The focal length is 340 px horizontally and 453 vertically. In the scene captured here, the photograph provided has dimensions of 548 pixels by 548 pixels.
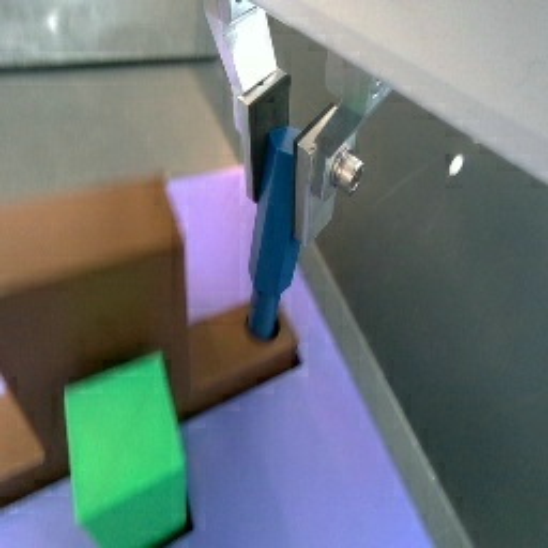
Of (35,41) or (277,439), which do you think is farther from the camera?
(35,41)

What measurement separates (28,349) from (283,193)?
0.096 m

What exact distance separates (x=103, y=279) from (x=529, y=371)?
0.215m

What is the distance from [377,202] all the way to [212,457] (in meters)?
0.185

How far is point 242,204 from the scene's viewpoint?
0.795 feet

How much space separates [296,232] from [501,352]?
14.4 cm

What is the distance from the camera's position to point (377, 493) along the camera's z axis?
0.527ft

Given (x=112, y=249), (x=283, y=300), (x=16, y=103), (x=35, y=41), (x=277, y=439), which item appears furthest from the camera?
(x=35, y=41)

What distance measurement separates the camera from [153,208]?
108 mm

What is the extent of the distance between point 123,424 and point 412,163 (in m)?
0.220

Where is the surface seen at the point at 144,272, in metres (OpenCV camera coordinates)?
(-0.038, 0.000, 0.103)

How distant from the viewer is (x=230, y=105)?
0.402m

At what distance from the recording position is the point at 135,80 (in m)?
0.391

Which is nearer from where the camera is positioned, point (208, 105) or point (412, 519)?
point (412, 519)

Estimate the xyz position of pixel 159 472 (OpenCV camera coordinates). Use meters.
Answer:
(-0.032, 0.044, 0.098)

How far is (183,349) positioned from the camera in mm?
134

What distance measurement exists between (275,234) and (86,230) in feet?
0.250

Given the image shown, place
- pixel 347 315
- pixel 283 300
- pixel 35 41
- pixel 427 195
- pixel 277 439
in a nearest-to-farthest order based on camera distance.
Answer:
pixel 277 439, pixel 283 300, pixel 427 195, pixel 347 315, pixel 35 41

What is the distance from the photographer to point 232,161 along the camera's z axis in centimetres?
35.1

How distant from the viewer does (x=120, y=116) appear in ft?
1.156

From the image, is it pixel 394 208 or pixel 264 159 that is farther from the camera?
pixel 394 208

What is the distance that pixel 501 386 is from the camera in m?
0.194

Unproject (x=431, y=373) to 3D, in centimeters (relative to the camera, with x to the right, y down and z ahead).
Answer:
(11.1, 5.1, 22.7)
